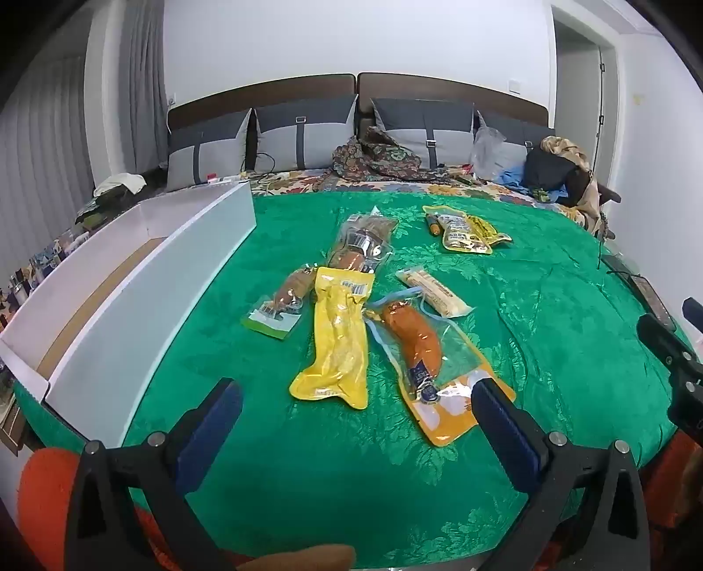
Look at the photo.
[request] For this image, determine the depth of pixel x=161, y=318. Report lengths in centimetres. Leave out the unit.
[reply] 25.0
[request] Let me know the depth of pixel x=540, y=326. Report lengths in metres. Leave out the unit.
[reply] 0.280
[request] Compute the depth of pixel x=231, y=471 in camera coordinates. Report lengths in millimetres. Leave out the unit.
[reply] 165
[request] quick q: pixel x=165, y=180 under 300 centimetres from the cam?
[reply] yes
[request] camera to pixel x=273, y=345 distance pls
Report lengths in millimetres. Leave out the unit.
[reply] 271
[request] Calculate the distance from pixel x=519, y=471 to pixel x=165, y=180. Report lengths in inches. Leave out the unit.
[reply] 79.2
